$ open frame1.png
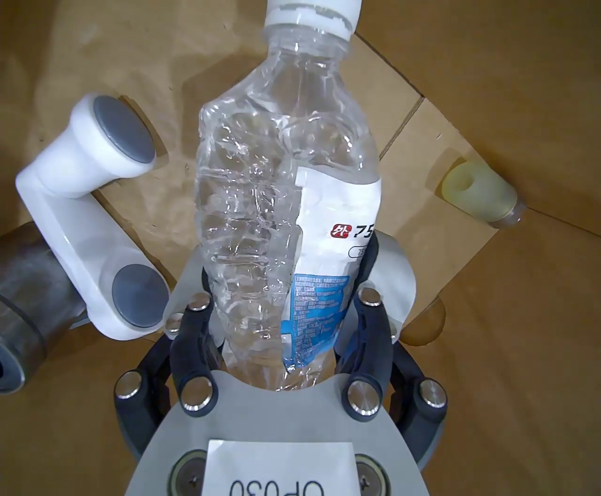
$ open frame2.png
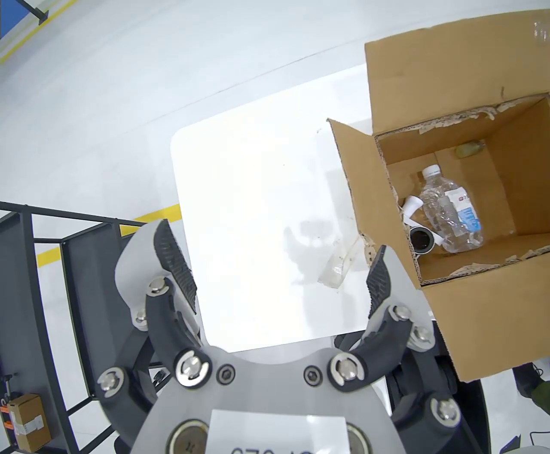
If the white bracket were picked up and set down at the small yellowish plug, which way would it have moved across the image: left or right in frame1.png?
right
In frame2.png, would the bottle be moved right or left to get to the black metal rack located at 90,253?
left
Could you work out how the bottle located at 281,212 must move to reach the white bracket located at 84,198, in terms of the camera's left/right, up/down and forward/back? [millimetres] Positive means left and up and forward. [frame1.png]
89, 10, 22
